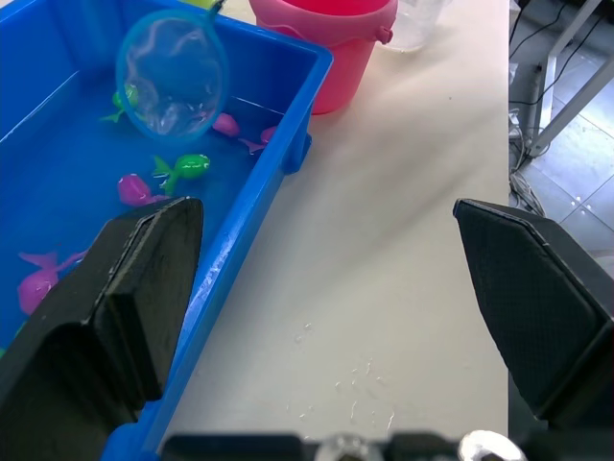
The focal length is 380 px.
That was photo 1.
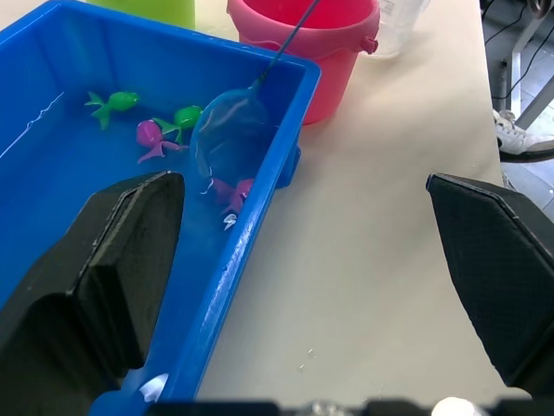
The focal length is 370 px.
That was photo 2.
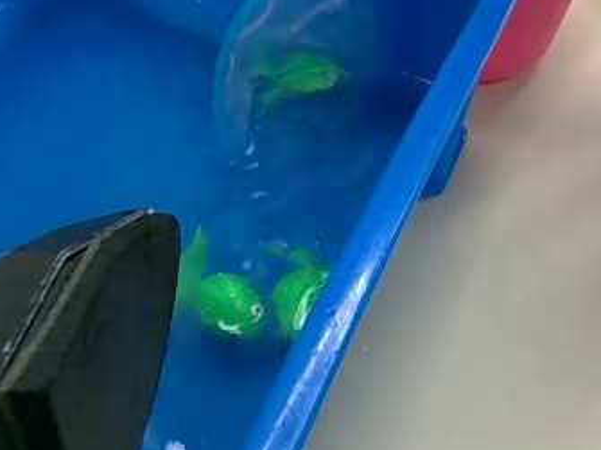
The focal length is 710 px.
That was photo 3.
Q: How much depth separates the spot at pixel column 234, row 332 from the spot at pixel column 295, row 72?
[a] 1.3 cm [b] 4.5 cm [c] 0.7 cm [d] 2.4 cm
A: b
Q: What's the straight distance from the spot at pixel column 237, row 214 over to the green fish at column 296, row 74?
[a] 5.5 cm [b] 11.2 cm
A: a
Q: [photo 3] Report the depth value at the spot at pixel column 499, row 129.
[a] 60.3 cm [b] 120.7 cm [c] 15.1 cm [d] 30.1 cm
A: d
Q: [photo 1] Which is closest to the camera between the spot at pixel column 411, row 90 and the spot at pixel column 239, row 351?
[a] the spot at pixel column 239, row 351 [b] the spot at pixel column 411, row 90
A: a
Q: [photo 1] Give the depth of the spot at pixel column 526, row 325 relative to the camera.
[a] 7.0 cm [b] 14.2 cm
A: a
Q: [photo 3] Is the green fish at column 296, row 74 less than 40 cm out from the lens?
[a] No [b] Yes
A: b
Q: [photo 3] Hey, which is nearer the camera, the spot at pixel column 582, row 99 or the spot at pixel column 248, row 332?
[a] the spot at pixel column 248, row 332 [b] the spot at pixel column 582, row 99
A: a
